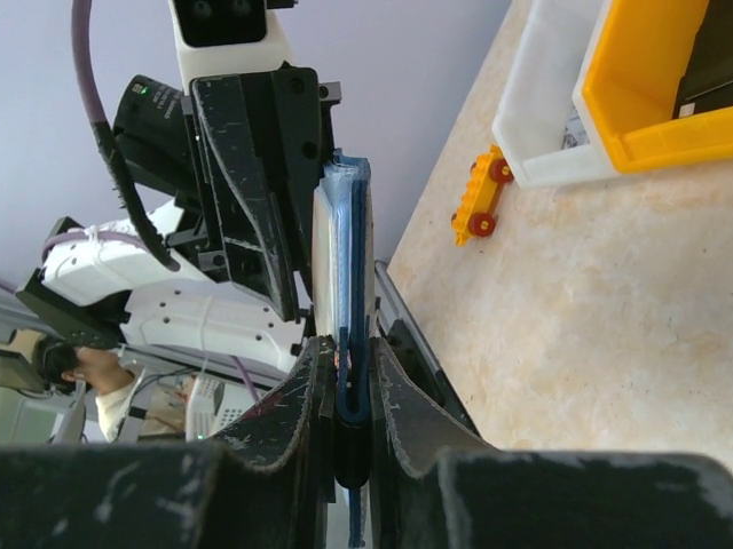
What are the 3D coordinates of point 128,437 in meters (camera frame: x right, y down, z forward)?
(-0.408, 0.280, 0.840)

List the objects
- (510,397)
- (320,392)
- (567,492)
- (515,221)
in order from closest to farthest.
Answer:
(567,492) → (320,392) → (510,397) → (515,221)

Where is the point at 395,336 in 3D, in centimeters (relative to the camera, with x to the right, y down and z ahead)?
(4.0, 8.5, 67.4)

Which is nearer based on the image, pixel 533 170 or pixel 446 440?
pixel 446 440

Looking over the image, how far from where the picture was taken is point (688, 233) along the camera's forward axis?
0.321 m

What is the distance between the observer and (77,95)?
28.02 inches

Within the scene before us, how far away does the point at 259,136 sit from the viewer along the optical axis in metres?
0.230

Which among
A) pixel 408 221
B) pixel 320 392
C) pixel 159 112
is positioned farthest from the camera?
pixel 408 221

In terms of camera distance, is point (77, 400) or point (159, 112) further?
point (77, 400)

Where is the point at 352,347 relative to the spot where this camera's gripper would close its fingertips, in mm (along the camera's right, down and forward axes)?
(1, -3, -25)

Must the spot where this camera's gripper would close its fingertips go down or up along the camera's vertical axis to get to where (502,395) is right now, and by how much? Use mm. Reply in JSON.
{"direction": "down", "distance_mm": 88}

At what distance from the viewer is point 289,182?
0.737 ft

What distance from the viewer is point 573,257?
0.418 metres

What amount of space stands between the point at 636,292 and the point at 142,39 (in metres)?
0.708

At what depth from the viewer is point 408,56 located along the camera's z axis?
0.768m

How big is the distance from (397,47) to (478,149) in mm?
234

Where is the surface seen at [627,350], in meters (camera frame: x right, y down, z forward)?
(0.179, 0.052, 0.337)

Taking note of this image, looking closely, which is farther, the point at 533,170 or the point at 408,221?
the point at 408,221

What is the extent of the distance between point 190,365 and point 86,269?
46.9 cm

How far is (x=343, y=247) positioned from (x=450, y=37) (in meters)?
0.748

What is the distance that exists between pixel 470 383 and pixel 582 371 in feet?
0.486

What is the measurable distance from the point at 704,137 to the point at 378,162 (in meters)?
0.573

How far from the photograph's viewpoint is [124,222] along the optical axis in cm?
45.0

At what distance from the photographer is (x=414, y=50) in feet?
2.512

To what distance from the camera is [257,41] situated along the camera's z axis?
24.5cm

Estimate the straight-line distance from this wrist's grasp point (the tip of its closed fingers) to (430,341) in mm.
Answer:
471

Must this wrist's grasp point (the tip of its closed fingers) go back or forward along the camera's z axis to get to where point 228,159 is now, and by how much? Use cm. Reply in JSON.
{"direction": "forward", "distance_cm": 7.2}
